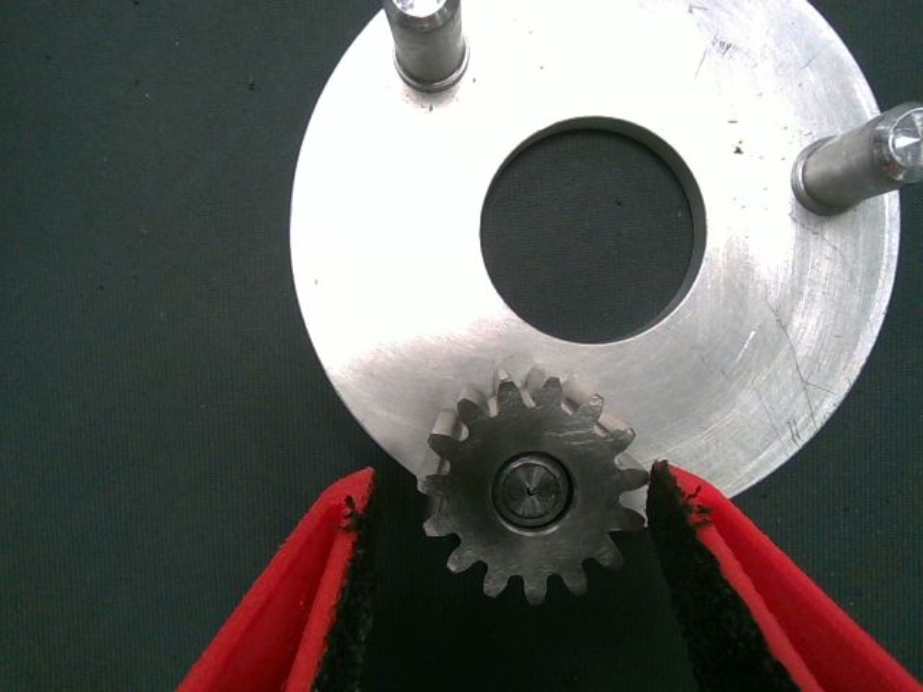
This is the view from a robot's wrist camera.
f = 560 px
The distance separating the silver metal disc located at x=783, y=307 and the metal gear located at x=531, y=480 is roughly 7.2 cm.
